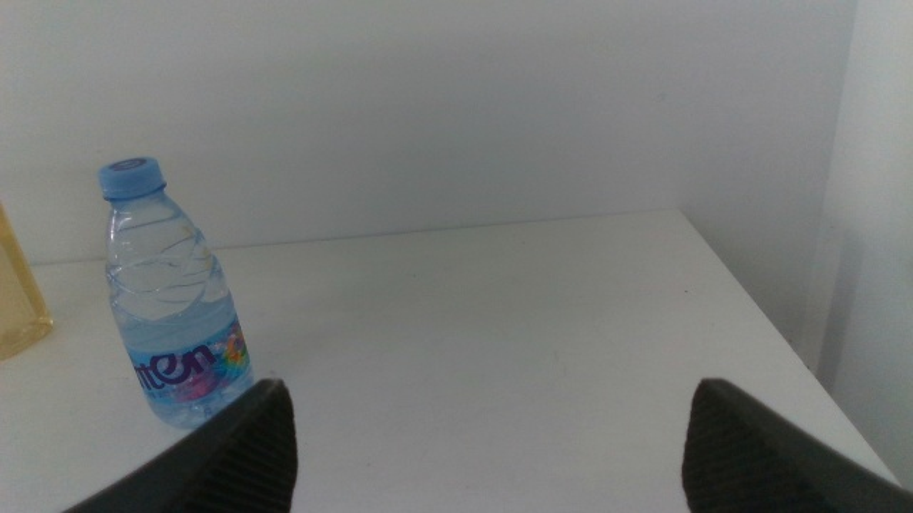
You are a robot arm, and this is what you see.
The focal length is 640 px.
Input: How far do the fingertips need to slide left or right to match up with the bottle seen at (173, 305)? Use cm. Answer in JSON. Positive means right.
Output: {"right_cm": -16.7}
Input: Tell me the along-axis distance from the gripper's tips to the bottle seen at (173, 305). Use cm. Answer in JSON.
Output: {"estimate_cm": 23.3}
